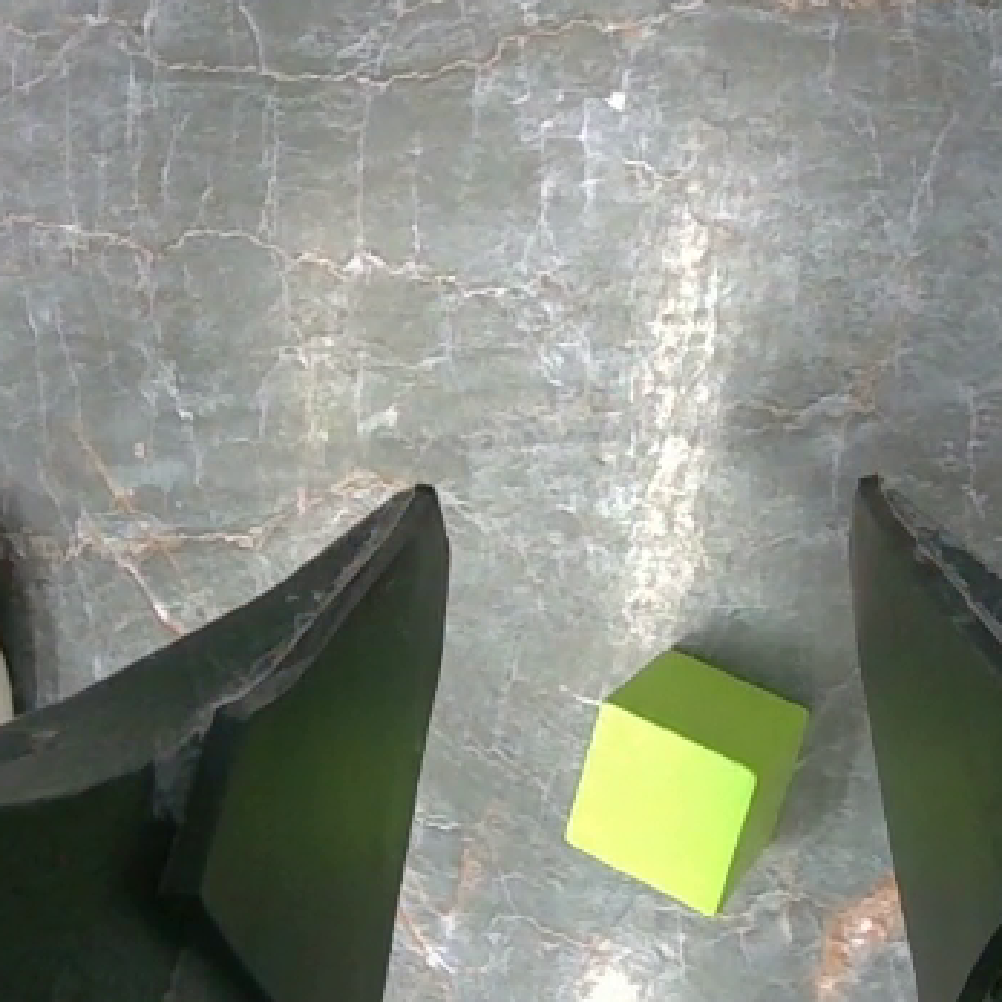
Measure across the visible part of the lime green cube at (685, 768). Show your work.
Actual span ≈ 3.3 cm
Edge pixels: (637, 879), (728, 671)
Span in the image = √((728 − 637)² + (879 − 671)²) = 227 px
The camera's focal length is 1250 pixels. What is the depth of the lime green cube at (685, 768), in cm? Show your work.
Depth = focal length × actual span / span in the image = 1250 × 3.3 / 227 = 18.2 cm
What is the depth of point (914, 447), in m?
0.18
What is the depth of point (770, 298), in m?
0.19
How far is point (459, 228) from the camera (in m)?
0.21
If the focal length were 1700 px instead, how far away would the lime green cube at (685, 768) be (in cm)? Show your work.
Depth = focal length × actual span / span in the image = 1700 × 3.3 / 227 = 24.7 cm
